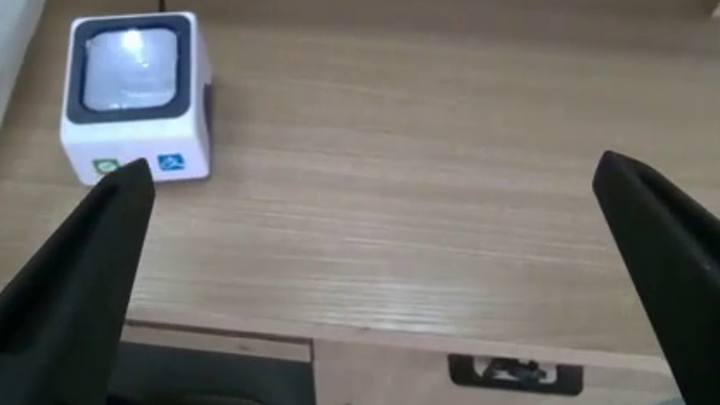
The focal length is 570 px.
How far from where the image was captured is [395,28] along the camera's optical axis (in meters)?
0.48

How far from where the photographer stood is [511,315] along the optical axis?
37.1cm

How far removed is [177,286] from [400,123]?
20.2 cm

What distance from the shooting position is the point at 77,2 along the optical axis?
1.530 feet

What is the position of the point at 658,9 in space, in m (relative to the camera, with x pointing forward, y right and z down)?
(0.517, 0.264, -0.172)

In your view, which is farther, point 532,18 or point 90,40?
point 532,18

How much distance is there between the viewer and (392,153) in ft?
1.37

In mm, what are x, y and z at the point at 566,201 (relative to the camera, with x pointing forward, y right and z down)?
(415, 148, -1)

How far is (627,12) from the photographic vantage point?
0.51m

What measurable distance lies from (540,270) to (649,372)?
0.10 meters

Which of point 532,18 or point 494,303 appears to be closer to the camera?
point 494,303

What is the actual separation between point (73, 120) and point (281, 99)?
15.0 cm

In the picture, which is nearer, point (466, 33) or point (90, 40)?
point (90, 40)

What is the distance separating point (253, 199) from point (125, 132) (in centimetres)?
9.3

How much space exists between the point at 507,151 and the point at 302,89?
6.43 inches

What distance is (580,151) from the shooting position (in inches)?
17.23

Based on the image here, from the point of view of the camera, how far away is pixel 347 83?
446mm

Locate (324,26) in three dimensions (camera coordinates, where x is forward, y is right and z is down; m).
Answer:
(0.476, -0.030, -0.148)

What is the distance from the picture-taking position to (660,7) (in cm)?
51.8

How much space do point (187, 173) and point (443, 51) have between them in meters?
0.23

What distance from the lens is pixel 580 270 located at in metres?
0.39
